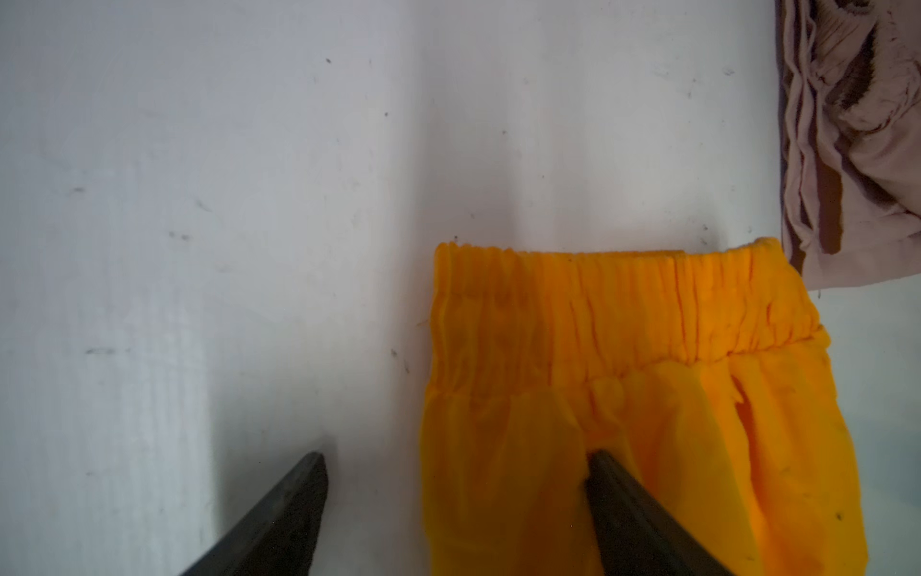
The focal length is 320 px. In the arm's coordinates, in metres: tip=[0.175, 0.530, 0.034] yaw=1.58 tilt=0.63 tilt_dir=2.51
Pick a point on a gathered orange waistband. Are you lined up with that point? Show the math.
Gathered orange waistband: at (538, 318)
Spot straight below the gripper: (455, 467)
Gap right in the picture ~ 0.027 m
Gap up in the picture ~ 0.040 m
Picture right, in the arm's axes = (cos(yaw), sin(yaw)) = (cos(1.58), sin(1.58)) = (-0.009, 1.000)
Picture up, in the arm's axes = (-sin(yaw), cos(yaw)) = (-1.000, -0.009)
Move = gap right * picture right + gap up * picture up = 0.027 * (-0.009, 1.000) + 0.040 * (-1.000, -0.009) = (-0.040, 0.027) m
Target = tip + move = (0.175, 0.530) + (-0.040, 0.027) = (0.135, 0.557) m
Length of the move = sqrt((-0.040)**2 + 0.027**2) = 0.048 m
Lined up (within 0.02 m)? 0.048 >= 0.02, so no
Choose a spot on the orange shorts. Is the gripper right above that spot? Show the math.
Orange shorts: at (660, 356)
Spot straight below the gripper: (455, 467)
Gap right in the picture ~ 0.073 m
Gap up in the picture ~ 0.026 m
Picture right, in the arm's axes = (cos(yaw), sin(yaw)) = (cos(1.58), sin(1.58)) = (-0.009, 1.000)
Picture up, in the arm's axes = (-sin(yaw), cos(yaw)) = (-1.000, -0.009)
Move = gap right * picture right + gap up * picture up = 0.073 * (-0.009, 1.000) + 0.026 * (-1.000, -0.009) = (-0.027, 0.073) m
Target = tip + move = (0.175, 0.530) + (-0.027, 0.073) = (0.148, 0.603) m
Length of the move = sqrt((-0.027)**2 + 0.073**2) = 0.078 m
Lined up (within 0.02 m)? 0.078 >= 0.02, so no
